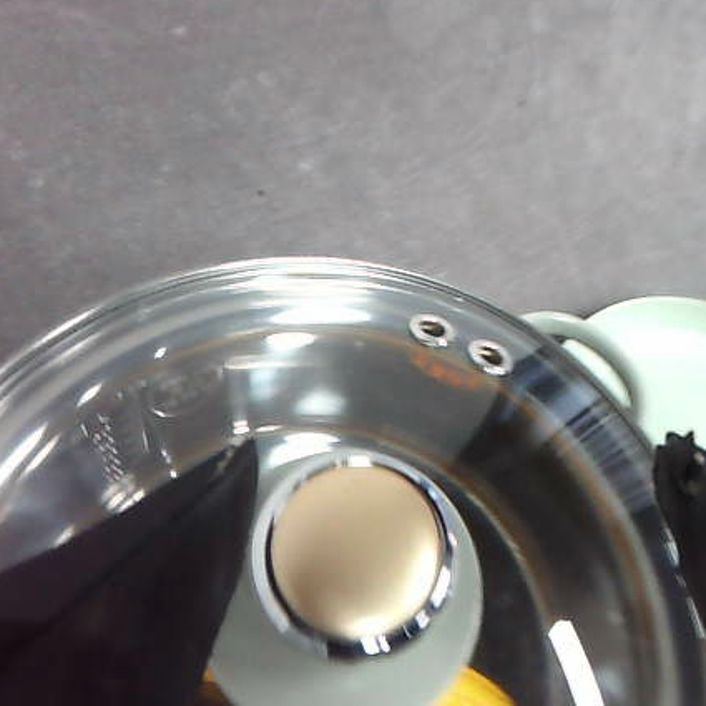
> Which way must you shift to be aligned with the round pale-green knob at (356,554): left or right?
Left
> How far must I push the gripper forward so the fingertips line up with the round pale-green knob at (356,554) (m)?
0.026 metres
